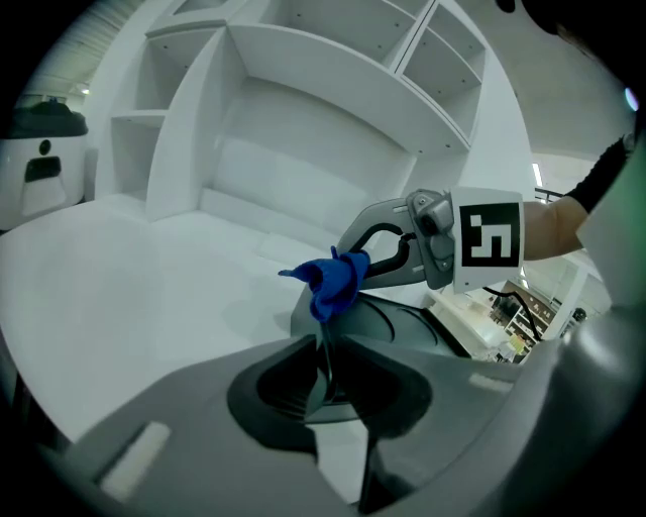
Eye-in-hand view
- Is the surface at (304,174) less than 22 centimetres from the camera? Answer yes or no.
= No
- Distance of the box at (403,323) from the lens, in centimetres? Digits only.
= 17.6
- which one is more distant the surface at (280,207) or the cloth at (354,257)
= surface at (280,207)
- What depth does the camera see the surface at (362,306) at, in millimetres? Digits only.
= 171
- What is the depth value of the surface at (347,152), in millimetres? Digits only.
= 468
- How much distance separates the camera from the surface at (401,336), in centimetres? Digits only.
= 15.4
